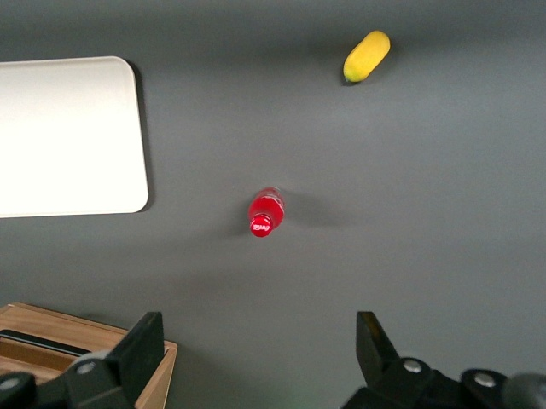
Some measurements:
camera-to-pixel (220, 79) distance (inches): 21.9
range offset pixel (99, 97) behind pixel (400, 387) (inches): 18.8
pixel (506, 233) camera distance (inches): 23.4
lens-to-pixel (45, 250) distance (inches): 24.2
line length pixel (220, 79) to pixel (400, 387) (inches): 21.8
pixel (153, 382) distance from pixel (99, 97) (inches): 19.3
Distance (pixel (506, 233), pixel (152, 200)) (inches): 25.5
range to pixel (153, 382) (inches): 21.1
